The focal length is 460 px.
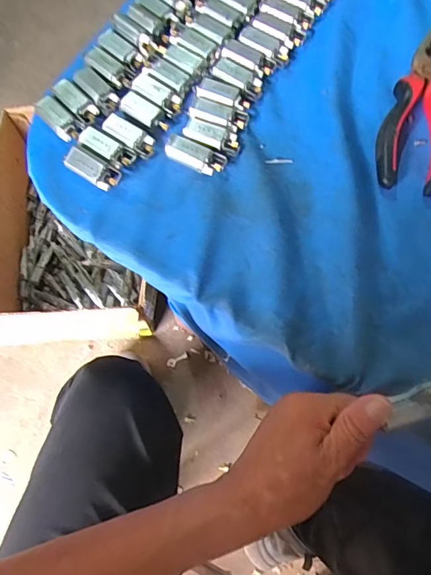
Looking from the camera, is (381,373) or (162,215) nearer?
(381,373)

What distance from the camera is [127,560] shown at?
0.269 m

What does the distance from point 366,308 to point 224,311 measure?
0.102 metres

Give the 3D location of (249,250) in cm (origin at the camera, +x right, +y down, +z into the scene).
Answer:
(2.6, -2.9, 35.2)

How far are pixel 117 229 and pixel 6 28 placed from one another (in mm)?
1140

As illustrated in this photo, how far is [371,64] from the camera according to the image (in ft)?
1.325

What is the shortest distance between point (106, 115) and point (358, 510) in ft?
1.797

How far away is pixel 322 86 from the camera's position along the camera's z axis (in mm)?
391

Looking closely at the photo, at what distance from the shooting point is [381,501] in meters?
0.551

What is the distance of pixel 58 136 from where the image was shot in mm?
373

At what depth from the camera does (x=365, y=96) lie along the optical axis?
392 millimetres

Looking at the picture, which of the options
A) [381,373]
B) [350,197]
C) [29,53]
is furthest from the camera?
[29,53]

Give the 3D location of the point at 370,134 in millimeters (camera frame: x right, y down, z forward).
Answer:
(128, -126, 380)

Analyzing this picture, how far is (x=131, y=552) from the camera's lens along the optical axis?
0.271 meters

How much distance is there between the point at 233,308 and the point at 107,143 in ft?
0.540

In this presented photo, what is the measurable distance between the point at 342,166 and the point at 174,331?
669 millimetres

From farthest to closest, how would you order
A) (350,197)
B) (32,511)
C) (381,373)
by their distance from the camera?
(32,511), (350,197), (381,373)

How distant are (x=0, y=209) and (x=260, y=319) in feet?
2.327

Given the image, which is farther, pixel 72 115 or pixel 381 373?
pixel 72 115

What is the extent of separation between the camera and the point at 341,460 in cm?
29.0

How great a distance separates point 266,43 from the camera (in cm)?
39.7

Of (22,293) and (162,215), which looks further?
(22,293)

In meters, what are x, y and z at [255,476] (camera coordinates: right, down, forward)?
(0.025, 0.120, 0.292)
